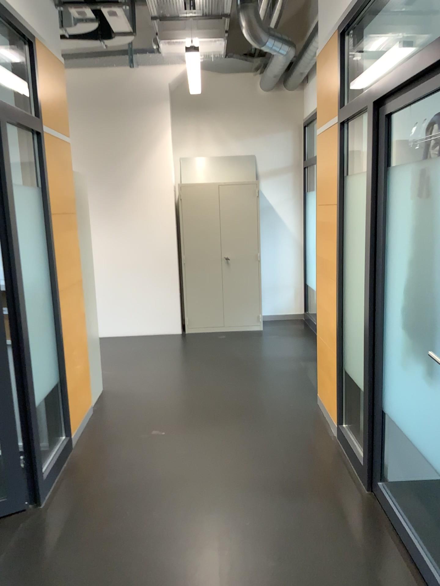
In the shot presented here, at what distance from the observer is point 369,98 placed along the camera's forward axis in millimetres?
2326

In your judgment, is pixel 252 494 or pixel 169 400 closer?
pixel 252 494

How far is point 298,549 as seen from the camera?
2270 mm

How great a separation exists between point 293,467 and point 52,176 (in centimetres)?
234

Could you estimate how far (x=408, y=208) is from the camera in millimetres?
2143

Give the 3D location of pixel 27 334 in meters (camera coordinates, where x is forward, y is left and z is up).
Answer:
(2.61, 1.02, -0.25)

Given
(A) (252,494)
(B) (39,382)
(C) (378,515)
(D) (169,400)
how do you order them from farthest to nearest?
(D) (169,400)
(B) (39,382)
(A) (252,494)
(C) (378,515)

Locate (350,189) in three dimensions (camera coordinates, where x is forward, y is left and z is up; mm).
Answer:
(2990, -804, 591)

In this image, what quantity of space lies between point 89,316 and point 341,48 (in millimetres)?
2677

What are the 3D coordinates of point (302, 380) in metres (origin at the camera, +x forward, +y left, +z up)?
(4.48, -0.76, -0.86)

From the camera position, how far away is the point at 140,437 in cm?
343

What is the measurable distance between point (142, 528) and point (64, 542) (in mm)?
373

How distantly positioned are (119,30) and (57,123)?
51.4 inches

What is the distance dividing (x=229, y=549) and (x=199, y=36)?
4065 millimetres

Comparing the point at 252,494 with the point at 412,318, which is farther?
the point at 252,494

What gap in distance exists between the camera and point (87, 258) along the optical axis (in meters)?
4.02

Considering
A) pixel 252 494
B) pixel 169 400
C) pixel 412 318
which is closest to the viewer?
pixel 412 318

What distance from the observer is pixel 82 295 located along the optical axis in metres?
3.84

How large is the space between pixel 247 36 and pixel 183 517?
3976 millimetres

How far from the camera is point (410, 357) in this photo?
86.3 inches

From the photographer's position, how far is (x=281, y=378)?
4.57 metres

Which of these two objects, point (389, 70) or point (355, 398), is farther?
point (355, 398)

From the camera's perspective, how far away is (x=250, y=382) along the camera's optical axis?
14.7 feet
